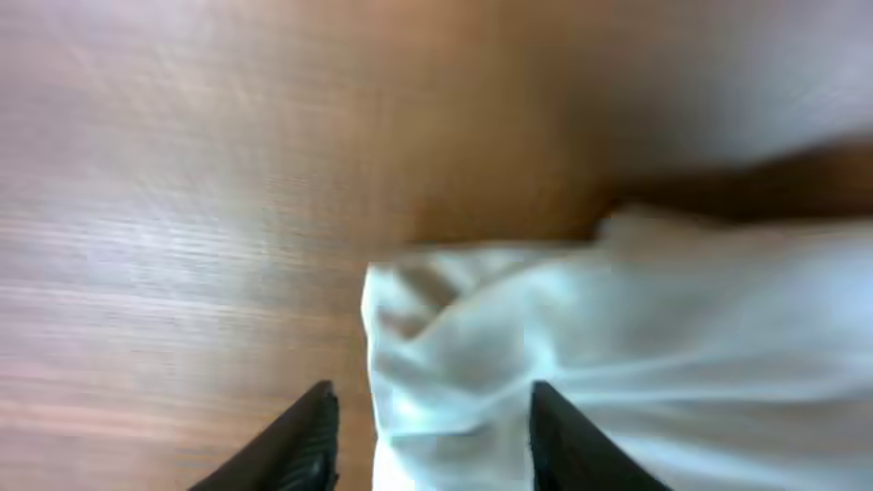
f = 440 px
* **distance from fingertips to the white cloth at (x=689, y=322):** 2.8 inches
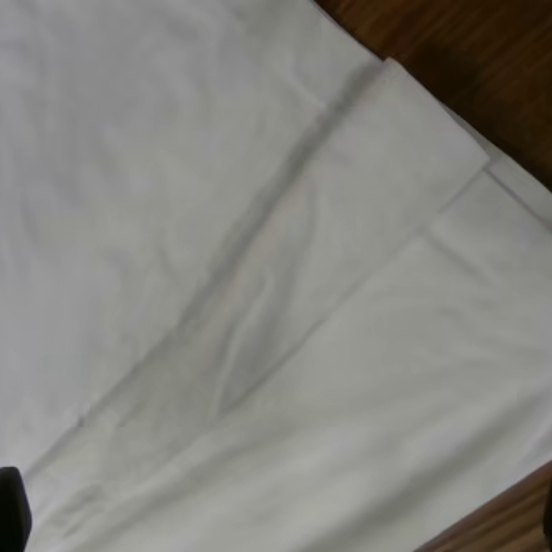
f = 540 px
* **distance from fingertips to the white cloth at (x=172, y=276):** 5.7 inches
